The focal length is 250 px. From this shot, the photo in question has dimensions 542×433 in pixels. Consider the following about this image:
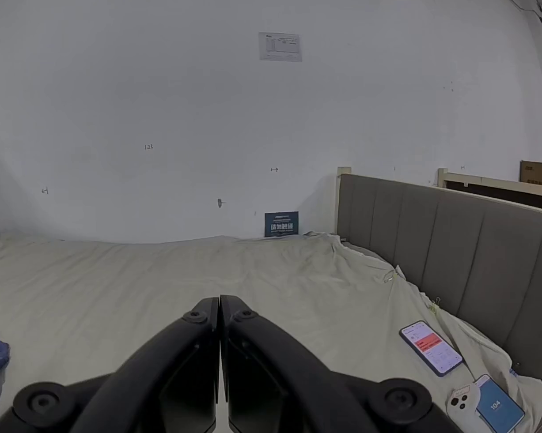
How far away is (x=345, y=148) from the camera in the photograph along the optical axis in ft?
4.20

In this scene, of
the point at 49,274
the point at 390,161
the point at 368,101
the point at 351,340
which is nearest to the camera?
the point at 351,340

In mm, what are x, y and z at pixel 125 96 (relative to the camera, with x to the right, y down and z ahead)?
(-696, -581, 977)

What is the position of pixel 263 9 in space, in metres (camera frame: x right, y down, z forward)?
(0.013, -1.078, 1.019)

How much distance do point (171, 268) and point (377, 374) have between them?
72.9cm

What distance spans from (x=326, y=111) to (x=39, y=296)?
4.749ft

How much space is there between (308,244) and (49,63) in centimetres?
168.5

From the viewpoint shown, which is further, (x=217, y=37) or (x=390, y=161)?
(x=390, y=161)

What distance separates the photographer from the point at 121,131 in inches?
39.88

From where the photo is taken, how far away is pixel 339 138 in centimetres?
126.1

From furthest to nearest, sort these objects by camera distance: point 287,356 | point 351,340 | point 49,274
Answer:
point 49,274 > point 351,340 > point 287,356

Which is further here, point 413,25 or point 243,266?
point 413,25

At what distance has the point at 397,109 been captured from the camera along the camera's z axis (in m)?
1.30

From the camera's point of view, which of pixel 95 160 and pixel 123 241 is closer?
pixel 95 160

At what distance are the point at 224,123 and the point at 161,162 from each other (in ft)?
1.19

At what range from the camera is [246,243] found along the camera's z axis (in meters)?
1.14

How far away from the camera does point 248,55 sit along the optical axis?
1067mm

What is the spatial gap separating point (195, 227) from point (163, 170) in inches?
12.65

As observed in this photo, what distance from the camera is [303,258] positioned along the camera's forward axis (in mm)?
942

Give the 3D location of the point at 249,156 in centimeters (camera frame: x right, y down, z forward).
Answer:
(-9.9, -28.9, 118.3)

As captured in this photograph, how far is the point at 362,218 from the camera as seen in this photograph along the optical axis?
99.5 cm

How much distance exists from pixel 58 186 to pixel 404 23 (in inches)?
92.82

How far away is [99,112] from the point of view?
96.2 centimetres
